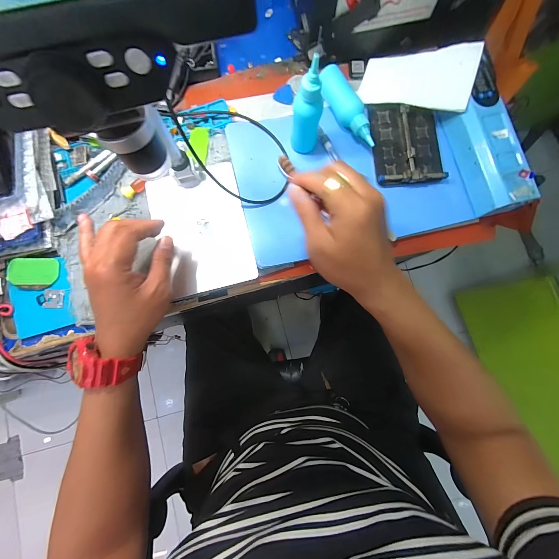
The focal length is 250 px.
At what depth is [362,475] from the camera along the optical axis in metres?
0.319

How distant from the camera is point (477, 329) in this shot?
40.59 inches

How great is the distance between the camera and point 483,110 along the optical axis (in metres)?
0.317

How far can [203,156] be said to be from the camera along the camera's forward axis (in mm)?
361

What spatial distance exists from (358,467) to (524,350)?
889 mm

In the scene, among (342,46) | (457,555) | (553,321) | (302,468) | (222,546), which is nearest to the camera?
(457,555)

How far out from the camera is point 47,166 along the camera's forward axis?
358 mm

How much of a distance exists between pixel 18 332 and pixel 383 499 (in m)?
0.488

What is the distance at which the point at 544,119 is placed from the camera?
3.768 ft

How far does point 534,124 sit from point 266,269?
1607 millimetres

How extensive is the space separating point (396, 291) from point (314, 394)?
36.4 centimetres

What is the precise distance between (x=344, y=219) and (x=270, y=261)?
13.8cm

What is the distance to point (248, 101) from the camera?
0.375m

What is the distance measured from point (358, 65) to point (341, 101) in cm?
9.8

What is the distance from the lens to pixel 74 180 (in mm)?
358

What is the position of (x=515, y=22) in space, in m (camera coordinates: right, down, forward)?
(0.417, -0.455, 0.449)

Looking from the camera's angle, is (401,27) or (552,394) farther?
(552,394)

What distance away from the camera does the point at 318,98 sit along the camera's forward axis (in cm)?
28.4

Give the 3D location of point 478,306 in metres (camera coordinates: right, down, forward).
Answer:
(0.795, 0.108, 1.015)

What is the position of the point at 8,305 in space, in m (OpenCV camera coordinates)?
(-0.356, 0.034, 0.335)

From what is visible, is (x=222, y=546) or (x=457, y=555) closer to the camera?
(x=457, y=555)

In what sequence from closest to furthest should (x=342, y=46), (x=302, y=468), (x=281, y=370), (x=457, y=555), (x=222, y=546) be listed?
(x=457, y=555)
(x=222, y=546)
(x=302, y=468)
(x=342, y=46)
(x=281, y=370)

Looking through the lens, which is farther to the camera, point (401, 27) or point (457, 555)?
point (401, 27)
